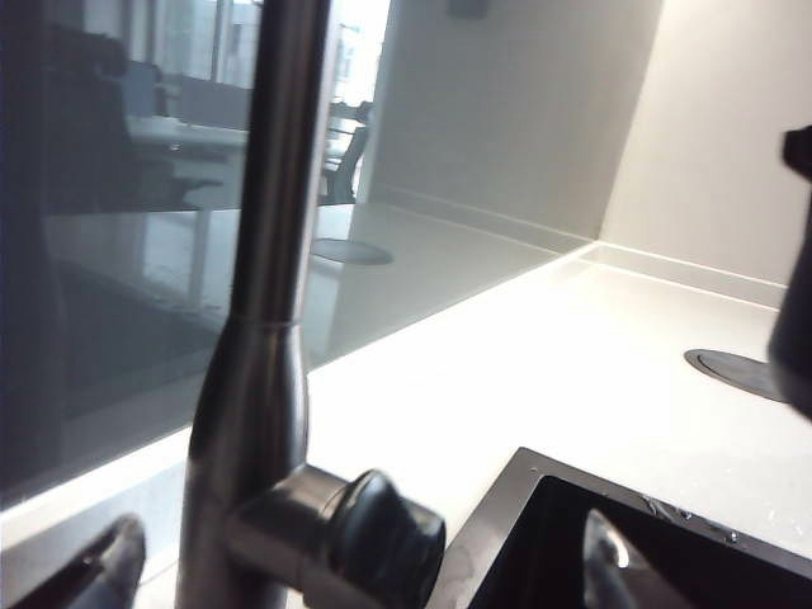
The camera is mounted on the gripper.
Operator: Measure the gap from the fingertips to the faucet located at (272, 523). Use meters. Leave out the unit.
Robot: 0.102
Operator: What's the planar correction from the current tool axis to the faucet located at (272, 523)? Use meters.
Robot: left: 0.038 / down: 0.071
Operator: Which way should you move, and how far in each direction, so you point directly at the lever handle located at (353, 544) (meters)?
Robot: left: 0.010 / down: 0.063
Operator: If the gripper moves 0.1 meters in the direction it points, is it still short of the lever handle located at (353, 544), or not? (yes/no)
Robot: No
